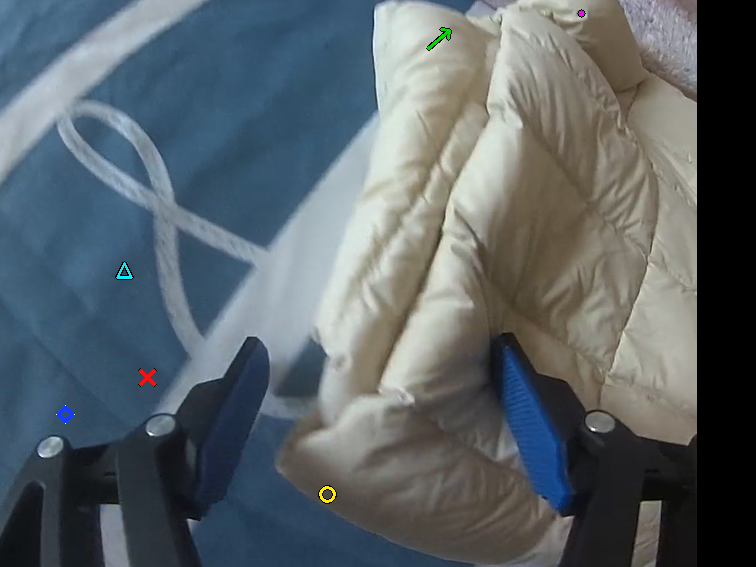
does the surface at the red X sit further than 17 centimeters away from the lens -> Nope
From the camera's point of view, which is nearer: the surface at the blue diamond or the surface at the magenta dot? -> The surface at the blue diamond, I think.
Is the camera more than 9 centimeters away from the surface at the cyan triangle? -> Yep
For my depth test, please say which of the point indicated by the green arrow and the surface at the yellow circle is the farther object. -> The point indicated by the green arrow is deeper.
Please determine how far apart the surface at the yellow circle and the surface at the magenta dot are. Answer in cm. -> Roughly 20.8 centimeters in a straight line.
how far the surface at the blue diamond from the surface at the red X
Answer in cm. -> About 3.4 centimeters, straight-line.
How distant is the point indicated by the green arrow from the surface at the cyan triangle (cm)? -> Looks like 14.1 centimeters.
